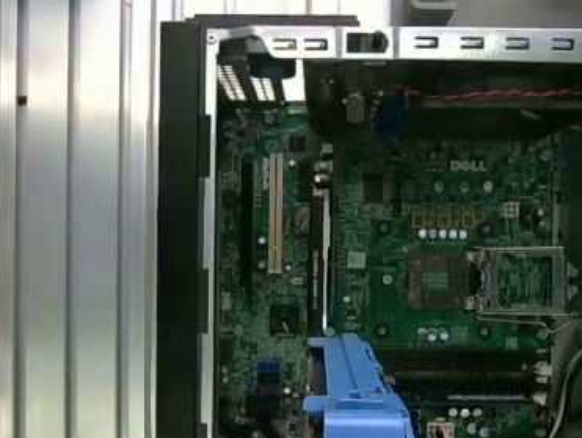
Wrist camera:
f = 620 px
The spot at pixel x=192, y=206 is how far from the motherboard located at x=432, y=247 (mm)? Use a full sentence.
distance from the motherboard located at x=432, y=247 to the spot at pixel x=192, y=206 is roughly 215 millimeters
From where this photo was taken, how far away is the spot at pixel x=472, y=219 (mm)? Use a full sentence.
The distance between the lens and the spot at pixel x=472, y=219 is 447 millimeters.
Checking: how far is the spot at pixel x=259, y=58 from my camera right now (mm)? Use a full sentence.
Seen from the camera, the spot at pixel x=259, y=58 lies at a depth of 318 millimeters.
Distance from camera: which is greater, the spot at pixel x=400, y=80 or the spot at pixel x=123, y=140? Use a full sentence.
Between the spot at pixel x=123, y=140 and the spot at pixel x=400, y=80, the one that lies farther from the camera is the spot at pixel x=123, y=140.
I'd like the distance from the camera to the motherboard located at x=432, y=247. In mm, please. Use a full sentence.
Measured from the camera, the motherboard located at x=432, y=247 is 453 millimeters away.
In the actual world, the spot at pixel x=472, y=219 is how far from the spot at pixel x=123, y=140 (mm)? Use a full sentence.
The actual distance between the spot at pixel x=472, y=219 and the spot at pixel x=123, y=140 is close to 270 millimeters.
